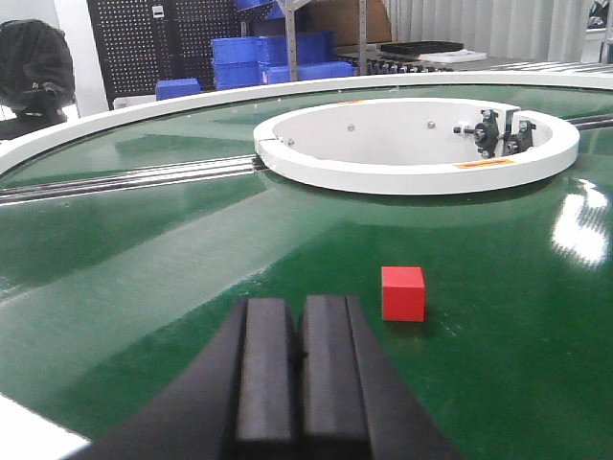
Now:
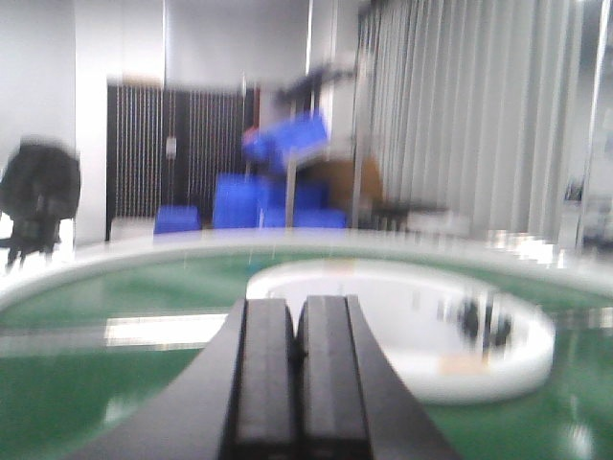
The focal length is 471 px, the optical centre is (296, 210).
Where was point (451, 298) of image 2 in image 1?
[468, 118]
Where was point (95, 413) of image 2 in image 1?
[117, 240]
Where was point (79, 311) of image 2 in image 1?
[88, 167]
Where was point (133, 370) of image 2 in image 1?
[150, 205]
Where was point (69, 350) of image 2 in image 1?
[84, 197]
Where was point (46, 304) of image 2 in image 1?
[55, 164]
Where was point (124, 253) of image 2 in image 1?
[126, 116]
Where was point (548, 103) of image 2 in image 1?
out of view
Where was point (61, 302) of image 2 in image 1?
[70, 161]
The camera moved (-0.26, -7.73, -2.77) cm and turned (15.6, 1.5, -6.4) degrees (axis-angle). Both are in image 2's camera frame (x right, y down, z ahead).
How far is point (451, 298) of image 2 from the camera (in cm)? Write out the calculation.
Match in image 1: (468, 118)
Lens distortion: small
Without the rotation = (468, 118) rotated by (-15.6, -1.5, 6.4) degrees = (454, 266)
Parallax in y = 266 − 298 = -32 px
Pixels from centre = 266 − 210 = 56 px
Depth = (focal length × move down − pixels from centre × move ahead) / parallax = (471 × (-7.73) − 56 × (-2.77)) / (-32) = (-3640.83 − (-155.12)) / (-32) = -3485.71 / (-32) = 108.9 cm
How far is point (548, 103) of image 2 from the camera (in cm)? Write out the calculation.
Match in image 1: out of view, so can't triangulate
Estimated depth ≈ 254.0 cm
